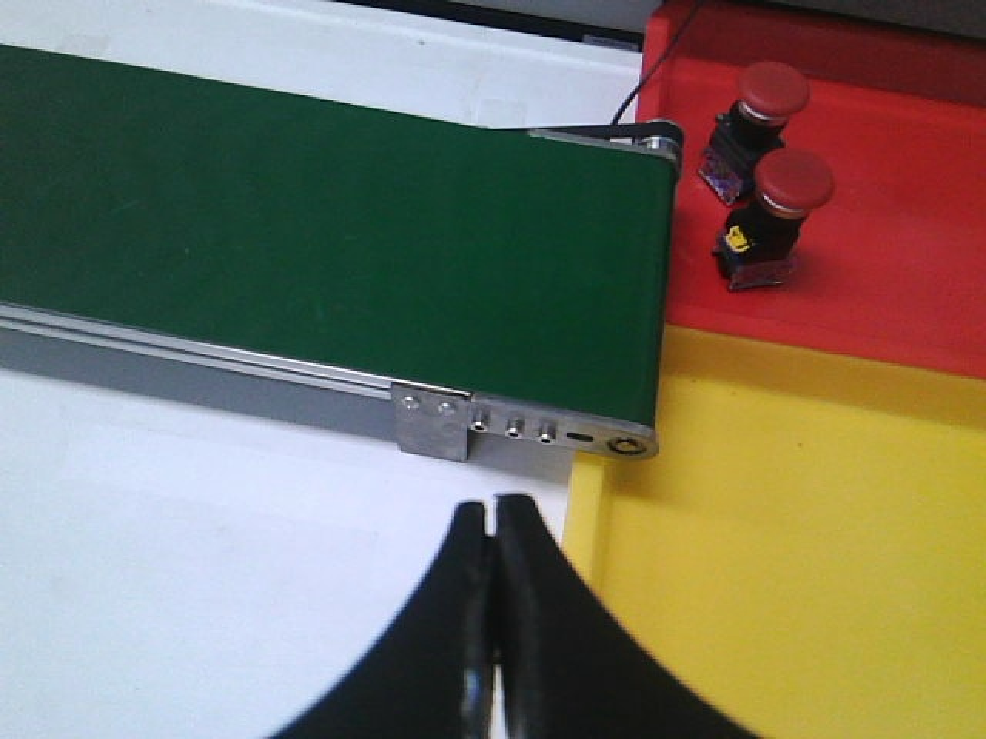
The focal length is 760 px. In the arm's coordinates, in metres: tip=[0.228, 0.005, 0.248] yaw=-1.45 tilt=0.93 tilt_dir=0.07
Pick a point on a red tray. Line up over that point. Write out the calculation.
Red tray: at (894, 230)
Spot straight below the gripper: (473, 738)
Gap right in the picture: about 0.250 m
Gap up in the picture: about 0.271 m
Picture right, in the arm's axes = (cos(yaw), sin(yaw)) = (cos(-1.45), sin(-1.45)) = (0.121, -0.993)
Picture up, in the arm's axes = (-sin(yaw), cos(yaw)) = (0.993, 0.121)
Move = gap right * picture right + gap up * picture up = 0.250 * (0.121, -0.993) + 0.271 * (0.993, 0.121) = (0.299, -0.215) m
Goal = tip + move = (0.228, 0.005) + (0.299, -0.215) = (0.527, -0.210) m
Distance to move = sqrt(0.299^2 + (-0.215)^2) = 0.368 m
Lined up before the move (within 0.02 m)? 0.368 >= 0.02, so no
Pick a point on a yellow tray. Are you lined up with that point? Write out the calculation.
Yellow tray: at (788, 556)
Spot straight below the gripper: (473, 738)
Gap right in the picture: about 0.146 m
Gap up in the picture: about 0.075 m
Picture right, in the arm's axes = (cos(yaw), sin(yaw)) = (cos(-1.45), sin(-1.45)) = (0.121, -0.993)
Picture up, in the arm's axes = (-sin(yaw), cos(yaw)) = (0.993, 0.121)
Move = gap right * picture right + gap up * picture up = 0.146 * (0.121, -0.993) + 0.075 * (0.993, 0.121) = (0.092, -0.136) m
Goal = tip + move = (0.228, 0.005) + (0.092, -0.136) = (0.320, -0.131) m
Distance to move = sqrt(0.092^2 + (-0.136)^2) = 0.164 m
Lined up (within 0.02 m)? 0.164 >= 0.02, so no
